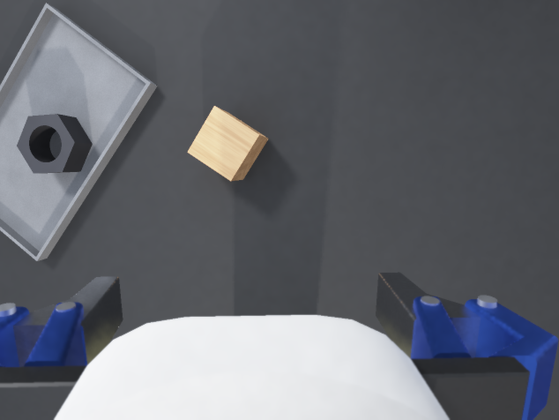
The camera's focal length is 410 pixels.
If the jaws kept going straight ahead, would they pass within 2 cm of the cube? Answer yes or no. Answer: no
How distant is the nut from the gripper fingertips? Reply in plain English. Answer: The distance from the fingertips to the nut is 23.1 cm.
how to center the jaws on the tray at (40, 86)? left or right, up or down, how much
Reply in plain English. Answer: The horizontal and vertical correction to target the tray is 15.0 cm left and 7.3 cm up.
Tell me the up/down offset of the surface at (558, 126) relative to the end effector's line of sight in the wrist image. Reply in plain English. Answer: From the hand camera's perspective, the surface at (558, 126) is offset from the gripper centerline by 4.8 cm up.
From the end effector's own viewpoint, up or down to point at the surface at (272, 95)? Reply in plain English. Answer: In the wrist camera image, pointing straight at the surface at (272, 95) requires the gripper to move up.
